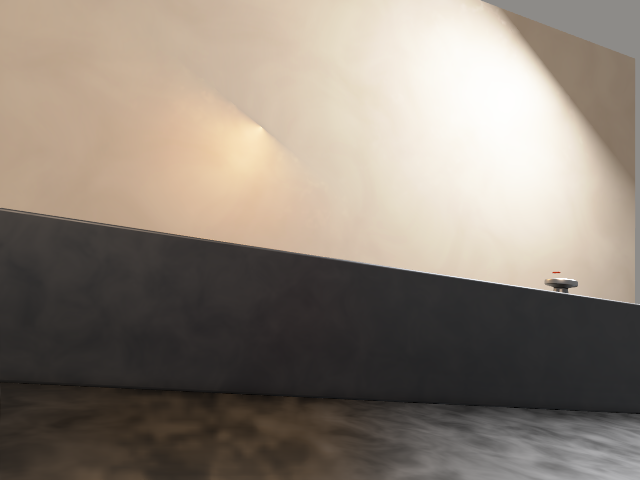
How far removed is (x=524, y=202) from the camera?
1920mm

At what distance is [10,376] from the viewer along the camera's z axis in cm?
53.6

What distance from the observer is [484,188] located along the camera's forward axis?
6.104 feet

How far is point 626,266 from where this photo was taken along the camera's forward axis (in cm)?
206.8

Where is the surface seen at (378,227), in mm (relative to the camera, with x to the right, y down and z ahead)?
(232, -50, 1682)

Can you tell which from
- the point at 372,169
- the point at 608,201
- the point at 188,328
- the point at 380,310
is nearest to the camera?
the point at 188,328

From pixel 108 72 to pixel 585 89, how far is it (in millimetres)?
2160

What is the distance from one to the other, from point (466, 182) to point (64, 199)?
5.026 feet

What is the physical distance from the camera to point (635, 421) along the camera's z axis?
0.77 metres

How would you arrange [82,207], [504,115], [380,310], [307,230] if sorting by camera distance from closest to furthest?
1. [380,310]
2. [82,207]
3. [307,230]
4. [504,115]

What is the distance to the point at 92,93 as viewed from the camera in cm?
141.4

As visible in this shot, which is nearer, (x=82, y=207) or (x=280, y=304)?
(x=280, y=304)

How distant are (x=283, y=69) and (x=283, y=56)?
0.174 feet

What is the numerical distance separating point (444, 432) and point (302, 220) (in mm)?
1117

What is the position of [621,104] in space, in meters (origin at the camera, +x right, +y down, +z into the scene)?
(1.552, -0.698, 2.184)

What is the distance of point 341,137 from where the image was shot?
167.6 cm

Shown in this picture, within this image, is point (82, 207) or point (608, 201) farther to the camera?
point (608, 201)

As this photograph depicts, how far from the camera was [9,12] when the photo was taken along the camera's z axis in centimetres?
136.5

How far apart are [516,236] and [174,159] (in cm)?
146.3

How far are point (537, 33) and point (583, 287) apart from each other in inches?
48.75

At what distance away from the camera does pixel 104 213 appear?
1.39 m

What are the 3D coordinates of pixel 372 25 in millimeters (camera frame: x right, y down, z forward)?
(220, -899, 1778)
